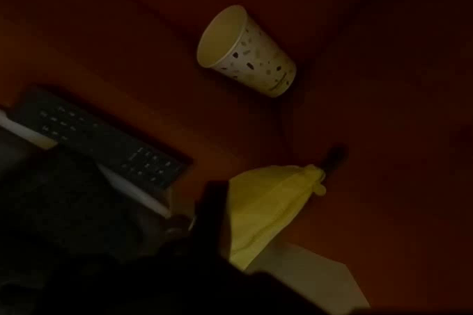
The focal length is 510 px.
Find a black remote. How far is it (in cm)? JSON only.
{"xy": [43, 112], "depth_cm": 44.5}
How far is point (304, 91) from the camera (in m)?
0.68
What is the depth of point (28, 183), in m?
0.71
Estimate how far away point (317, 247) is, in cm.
68.6
